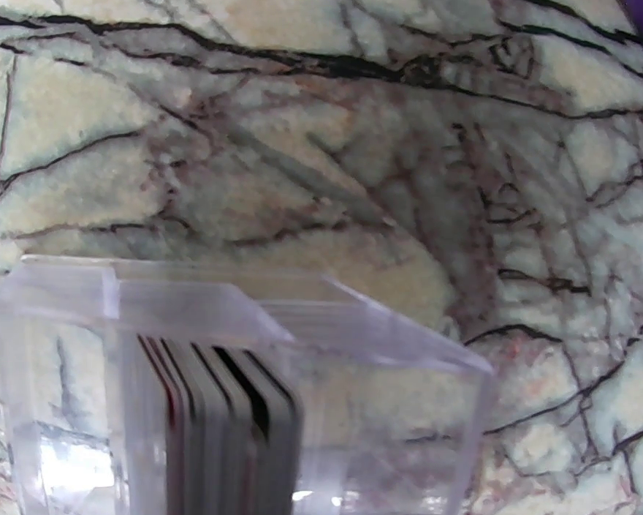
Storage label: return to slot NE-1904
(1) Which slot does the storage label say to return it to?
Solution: The label says to return it to slot NE-1904.
(2) Tell me how far into the scene pixel x=4, y=252 sits, measured from the camera. I need it in meters.
Solution: about 0.128 m
(3) between pixel x=414, y=104 and the cards at x=231, y=456 which is further from camera
Solution: pixel x=414, y=104
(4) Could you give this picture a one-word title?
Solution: Marbled
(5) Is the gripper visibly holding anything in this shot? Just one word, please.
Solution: No
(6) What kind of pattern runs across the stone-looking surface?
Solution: dark, branching veins
